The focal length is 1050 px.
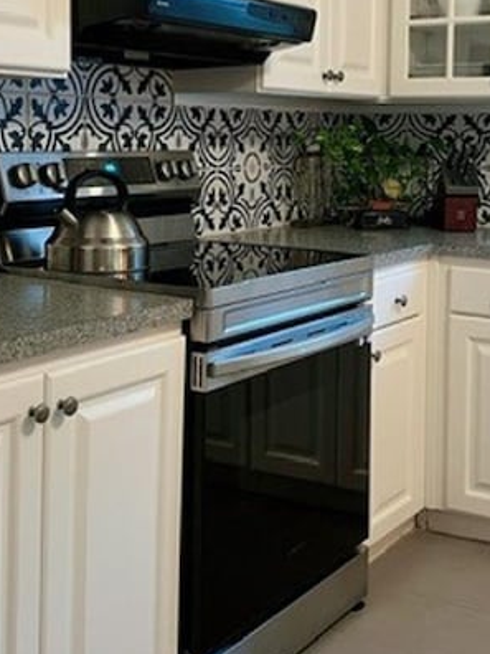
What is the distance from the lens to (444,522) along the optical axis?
335 cm

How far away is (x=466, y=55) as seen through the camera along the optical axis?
3246mm

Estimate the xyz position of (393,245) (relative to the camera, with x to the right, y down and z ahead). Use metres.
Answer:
(0.43, -0.23, 2.99)

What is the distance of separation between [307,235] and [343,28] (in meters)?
0.64

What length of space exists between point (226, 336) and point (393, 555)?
1.32 meters

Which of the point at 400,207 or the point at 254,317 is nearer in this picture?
the point at 254,317

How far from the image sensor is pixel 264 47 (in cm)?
270

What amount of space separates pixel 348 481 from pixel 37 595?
1.09 metres

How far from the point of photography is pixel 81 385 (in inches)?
72.8

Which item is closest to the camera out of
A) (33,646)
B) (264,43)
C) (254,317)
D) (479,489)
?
(33,646)

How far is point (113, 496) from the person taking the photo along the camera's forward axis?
6.44 feet

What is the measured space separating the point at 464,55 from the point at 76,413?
1.99 metres

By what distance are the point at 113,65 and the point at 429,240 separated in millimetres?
1110

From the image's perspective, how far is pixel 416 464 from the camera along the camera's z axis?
10.6ft

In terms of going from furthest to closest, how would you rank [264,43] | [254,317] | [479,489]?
[479,489] > [264,43] > [254,317]

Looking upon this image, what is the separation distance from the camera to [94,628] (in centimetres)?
197

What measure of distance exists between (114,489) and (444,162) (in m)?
2.09

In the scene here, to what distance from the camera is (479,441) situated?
3175mm

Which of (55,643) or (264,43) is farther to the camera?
(264,43)

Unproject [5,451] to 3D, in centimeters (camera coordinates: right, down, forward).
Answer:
(-38, 20, 173)

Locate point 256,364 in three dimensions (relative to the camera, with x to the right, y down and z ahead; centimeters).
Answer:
(2, 8, 225)

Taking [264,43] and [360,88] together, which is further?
[360,88]

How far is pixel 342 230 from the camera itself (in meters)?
3.37
